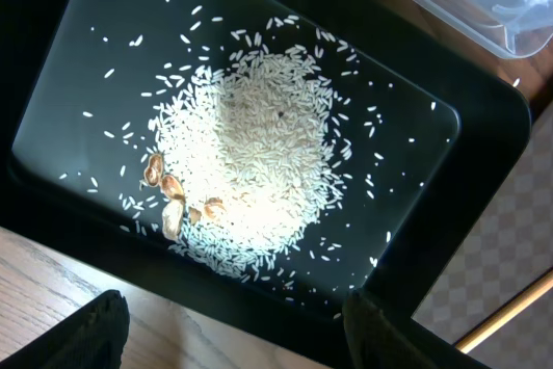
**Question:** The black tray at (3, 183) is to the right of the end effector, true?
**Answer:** no

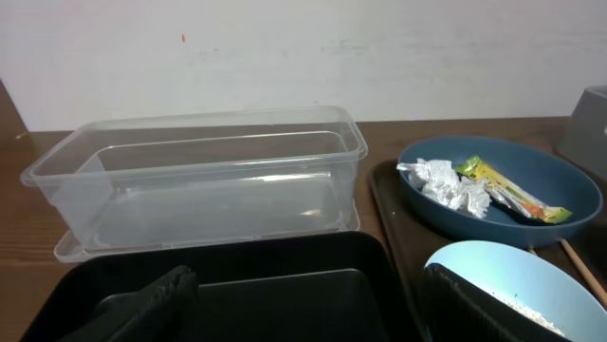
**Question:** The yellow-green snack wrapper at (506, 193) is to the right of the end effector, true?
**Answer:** yes

